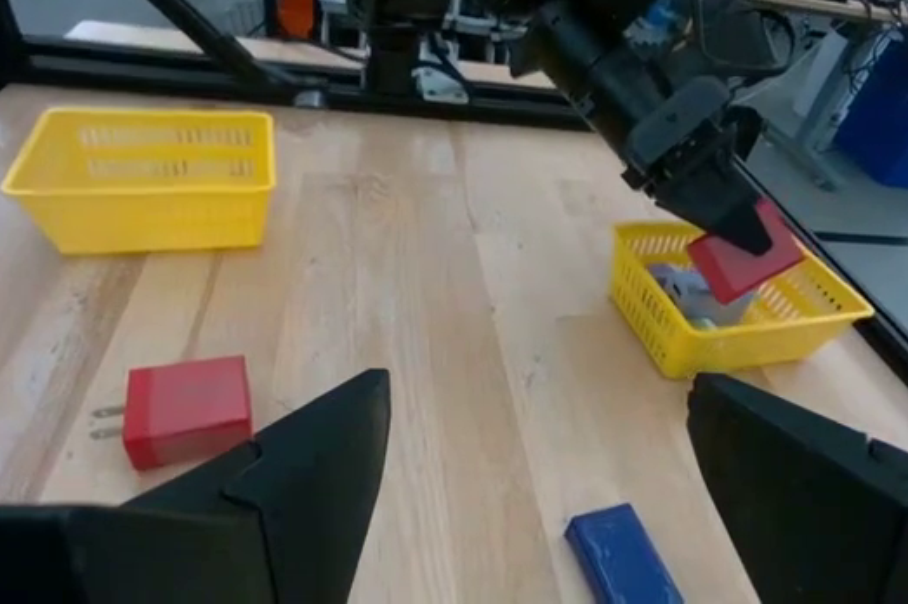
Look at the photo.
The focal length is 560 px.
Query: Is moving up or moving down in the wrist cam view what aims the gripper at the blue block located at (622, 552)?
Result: down
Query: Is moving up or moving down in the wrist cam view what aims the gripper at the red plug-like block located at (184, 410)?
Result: down
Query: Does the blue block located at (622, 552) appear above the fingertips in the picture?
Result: no
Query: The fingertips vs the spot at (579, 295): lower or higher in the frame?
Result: lower
